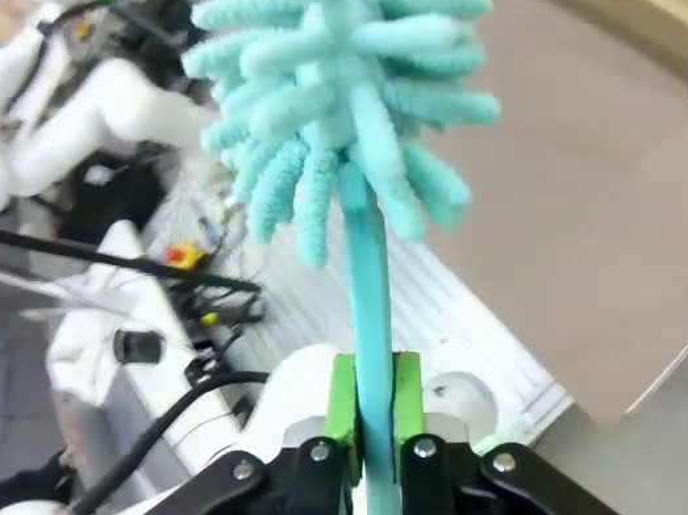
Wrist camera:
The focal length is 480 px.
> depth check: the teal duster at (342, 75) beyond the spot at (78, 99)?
No
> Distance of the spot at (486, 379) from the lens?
73.9 centimetres
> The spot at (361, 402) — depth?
12.3 centimetres
